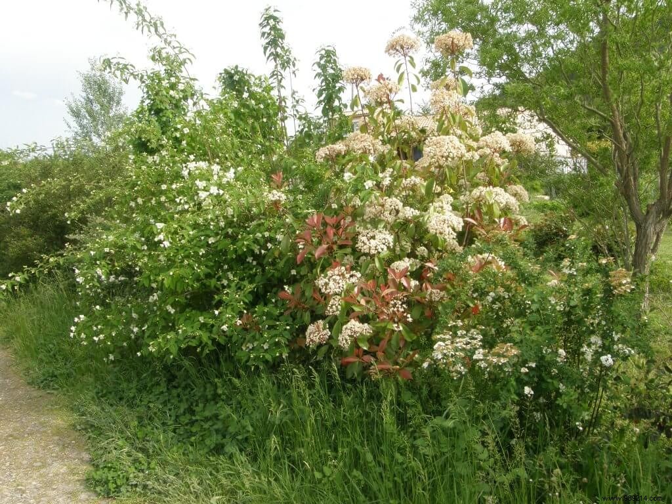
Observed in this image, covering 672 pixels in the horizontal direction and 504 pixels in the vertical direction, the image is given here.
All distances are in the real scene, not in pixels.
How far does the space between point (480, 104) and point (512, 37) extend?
73 cm

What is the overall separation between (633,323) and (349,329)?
132 centimetres

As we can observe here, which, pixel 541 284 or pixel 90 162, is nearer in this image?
pixel 541 284

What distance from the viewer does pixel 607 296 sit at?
7.91 feet

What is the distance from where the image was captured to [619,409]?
2600mm

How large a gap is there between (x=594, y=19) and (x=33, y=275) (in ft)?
23.4

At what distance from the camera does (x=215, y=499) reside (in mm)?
2824

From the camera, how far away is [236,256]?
3836mm

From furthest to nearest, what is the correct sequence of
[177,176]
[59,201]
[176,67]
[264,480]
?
[59,201]
[176,67]
[177,176]
[264,480]

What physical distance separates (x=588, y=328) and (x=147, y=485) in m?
2.53

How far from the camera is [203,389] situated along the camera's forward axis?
390 cm

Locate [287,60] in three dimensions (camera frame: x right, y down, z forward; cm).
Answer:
(-52, -203, 574)

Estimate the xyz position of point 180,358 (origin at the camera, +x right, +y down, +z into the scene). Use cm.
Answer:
(-118, 81, 411)

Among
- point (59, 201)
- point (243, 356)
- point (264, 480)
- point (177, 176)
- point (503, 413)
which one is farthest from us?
point (59, 201)

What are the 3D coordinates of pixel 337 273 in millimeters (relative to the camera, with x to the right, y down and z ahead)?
(9, 119, 3010)

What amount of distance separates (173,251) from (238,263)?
497 mm

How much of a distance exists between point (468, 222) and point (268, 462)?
188cm

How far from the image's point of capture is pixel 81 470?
337cm

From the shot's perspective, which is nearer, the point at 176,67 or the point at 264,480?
the point at 264,480

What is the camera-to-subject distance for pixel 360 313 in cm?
297

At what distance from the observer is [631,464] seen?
2268 mm

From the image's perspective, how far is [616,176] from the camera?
491cm

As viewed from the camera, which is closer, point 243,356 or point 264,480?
point 264,480
